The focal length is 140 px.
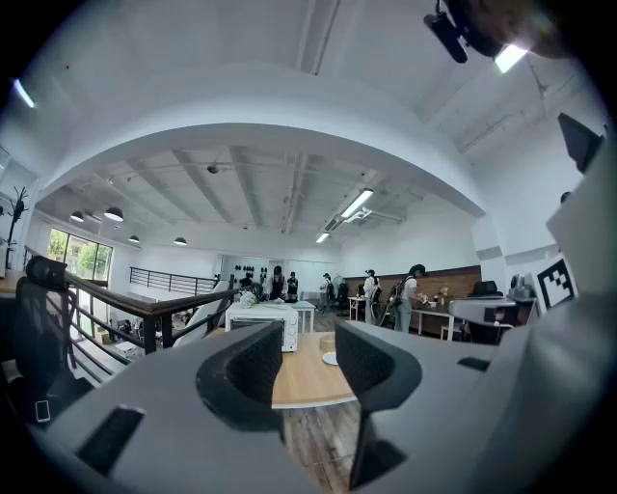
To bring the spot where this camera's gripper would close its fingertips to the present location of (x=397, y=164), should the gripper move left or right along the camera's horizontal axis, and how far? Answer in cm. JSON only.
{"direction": "right", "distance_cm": 77.8}

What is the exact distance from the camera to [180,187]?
3.56 metres

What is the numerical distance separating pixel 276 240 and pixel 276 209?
1604 millimetres

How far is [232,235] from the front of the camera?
5.89 meters

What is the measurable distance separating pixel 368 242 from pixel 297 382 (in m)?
5.16

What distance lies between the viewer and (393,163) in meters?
1.03

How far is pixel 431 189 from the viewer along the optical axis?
1233mm

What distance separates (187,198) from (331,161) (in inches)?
197.59

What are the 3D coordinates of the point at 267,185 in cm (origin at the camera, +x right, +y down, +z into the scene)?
(-108.4, -172.0, 372.0)

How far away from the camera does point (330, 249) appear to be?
6.75 meters

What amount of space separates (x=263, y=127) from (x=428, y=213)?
3662 millimetres

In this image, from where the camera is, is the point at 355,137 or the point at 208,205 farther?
the point at 208,205

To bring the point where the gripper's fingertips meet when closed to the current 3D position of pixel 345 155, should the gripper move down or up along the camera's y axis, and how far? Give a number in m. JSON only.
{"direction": "up", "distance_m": 0.803}

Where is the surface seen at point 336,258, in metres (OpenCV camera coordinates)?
(1.397, 0.455, 6.696)

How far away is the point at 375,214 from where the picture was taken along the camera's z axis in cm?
327.1

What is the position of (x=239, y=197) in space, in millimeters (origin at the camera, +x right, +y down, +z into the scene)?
(-2232, -1694, 4403)

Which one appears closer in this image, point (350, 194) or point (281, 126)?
point (281, 126)

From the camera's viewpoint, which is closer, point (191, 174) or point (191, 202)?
point (191, 174)

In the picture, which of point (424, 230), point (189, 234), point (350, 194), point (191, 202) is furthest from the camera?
point (189, 234)

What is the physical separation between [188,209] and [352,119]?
6.63 m

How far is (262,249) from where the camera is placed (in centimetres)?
606.3

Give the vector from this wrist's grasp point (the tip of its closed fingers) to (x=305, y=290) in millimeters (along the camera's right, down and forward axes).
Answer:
(-91, 1732, 5832)

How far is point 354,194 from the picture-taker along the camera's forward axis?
3.53 meters

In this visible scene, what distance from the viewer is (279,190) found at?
3.92m

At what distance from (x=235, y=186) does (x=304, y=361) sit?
4.50 meters

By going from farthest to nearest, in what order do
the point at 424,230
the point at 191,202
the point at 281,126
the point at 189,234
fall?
the point at 189,234 > the point at 191,202 > the point at 424,230 > the point at 281,126

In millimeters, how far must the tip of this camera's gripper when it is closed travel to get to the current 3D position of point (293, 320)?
830
